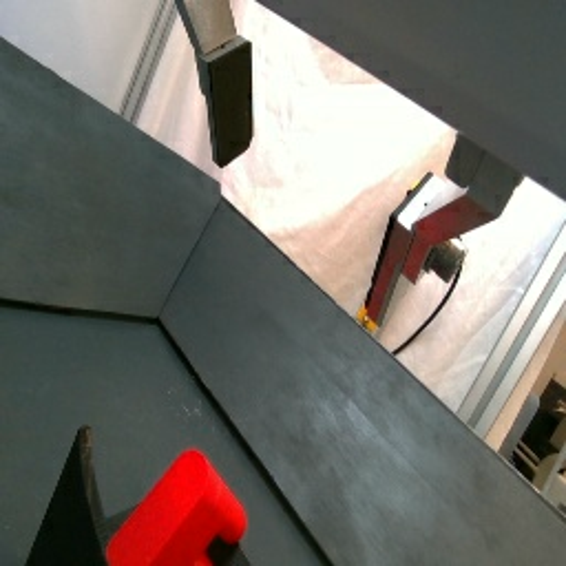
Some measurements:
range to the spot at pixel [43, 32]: 77.4 centimeters
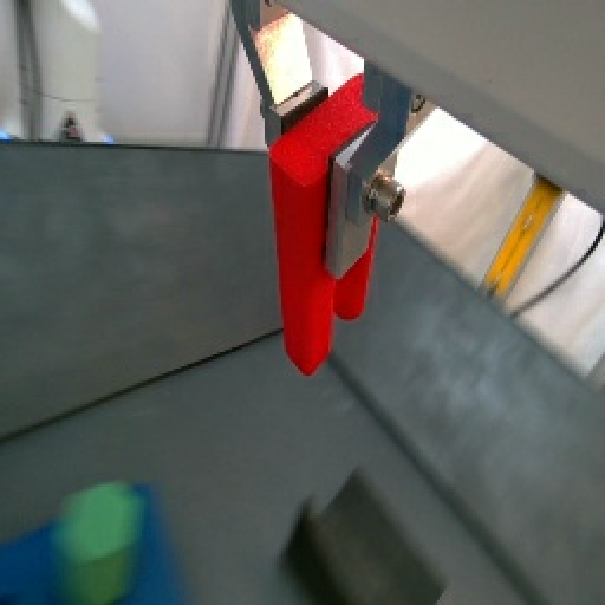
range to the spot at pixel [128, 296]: 42.2 centimeters
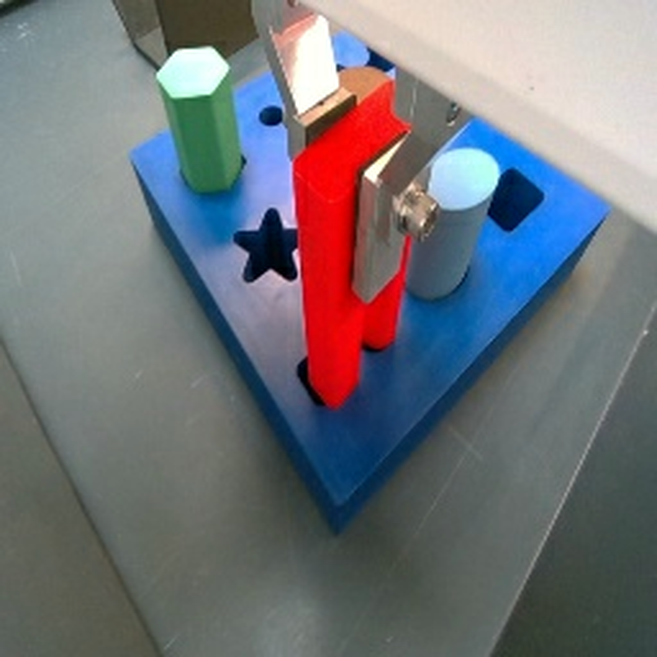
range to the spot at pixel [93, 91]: 38.8 centimeters
